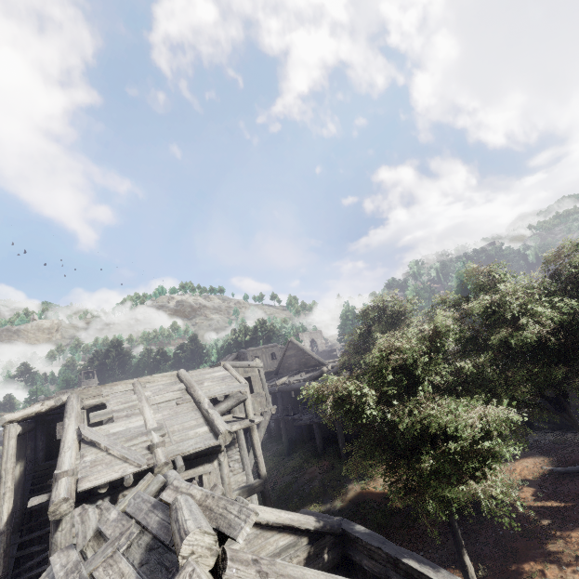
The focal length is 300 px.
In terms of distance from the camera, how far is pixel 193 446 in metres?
10.2

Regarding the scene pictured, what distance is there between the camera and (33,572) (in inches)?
446

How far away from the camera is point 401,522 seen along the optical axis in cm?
1278

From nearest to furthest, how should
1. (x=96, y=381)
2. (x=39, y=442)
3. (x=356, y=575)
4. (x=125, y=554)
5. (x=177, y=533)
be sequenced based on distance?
(x=177, y=533) < (x=125, y=554) < (x=356, y=575) < (x=39, y=442) < (x=96, y=381)

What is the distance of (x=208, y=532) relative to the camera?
11.2 feet

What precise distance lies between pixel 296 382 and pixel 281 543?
53.2ft

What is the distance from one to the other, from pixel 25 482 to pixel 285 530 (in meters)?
14.4

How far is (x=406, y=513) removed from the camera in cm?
1322

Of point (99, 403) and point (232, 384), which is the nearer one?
point (232, 384)

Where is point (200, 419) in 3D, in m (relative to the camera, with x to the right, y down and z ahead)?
(-3.56, 5.28, 11.85)

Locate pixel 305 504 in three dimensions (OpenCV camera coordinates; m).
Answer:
(0.88, 11.97, 16.28)

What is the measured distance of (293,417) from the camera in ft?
74.7

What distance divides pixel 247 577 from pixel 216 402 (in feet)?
53.3

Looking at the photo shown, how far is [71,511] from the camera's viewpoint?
7.99 m

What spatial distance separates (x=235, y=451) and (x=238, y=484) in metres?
1.54

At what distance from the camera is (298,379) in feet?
77.0

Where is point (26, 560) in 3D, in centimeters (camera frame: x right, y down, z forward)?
(-1232, 1281, 1388)

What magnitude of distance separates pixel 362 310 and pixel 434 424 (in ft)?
40.8

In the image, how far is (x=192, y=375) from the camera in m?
15.7

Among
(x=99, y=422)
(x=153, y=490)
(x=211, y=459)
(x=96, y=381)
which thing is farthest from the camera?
(x=96, y=381)

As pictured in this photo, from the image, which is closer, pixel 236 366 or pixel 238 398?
pixel 238 398

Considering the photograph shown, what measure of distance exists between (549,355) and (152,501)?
1183 centimetres

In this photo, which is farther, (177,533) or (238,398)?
(238,398)
